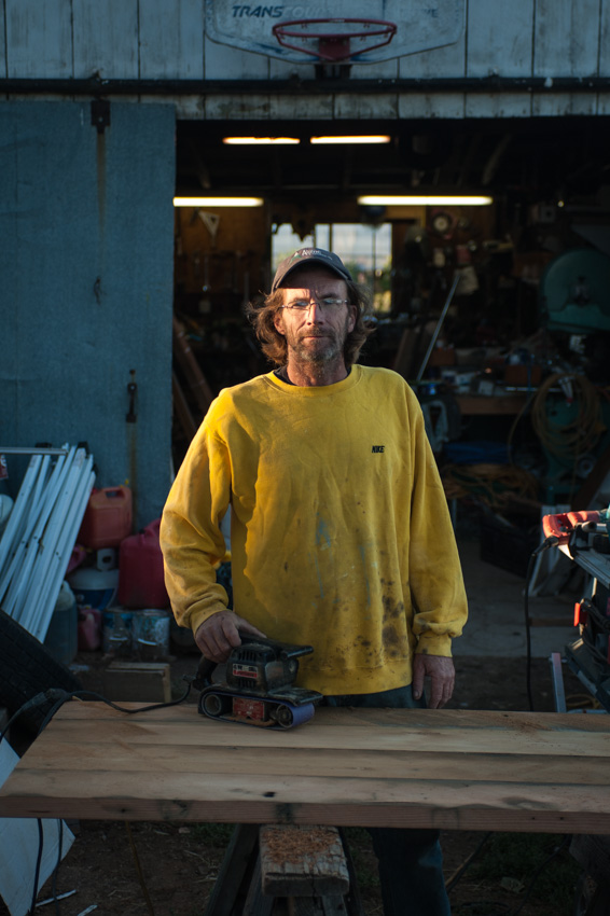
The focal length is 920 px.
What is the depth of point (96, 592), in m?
5.586
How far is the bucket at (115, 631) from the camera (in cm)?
538.3
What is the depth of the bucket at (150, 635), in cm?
530.9
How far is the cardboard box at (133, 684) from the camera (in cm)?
416.4
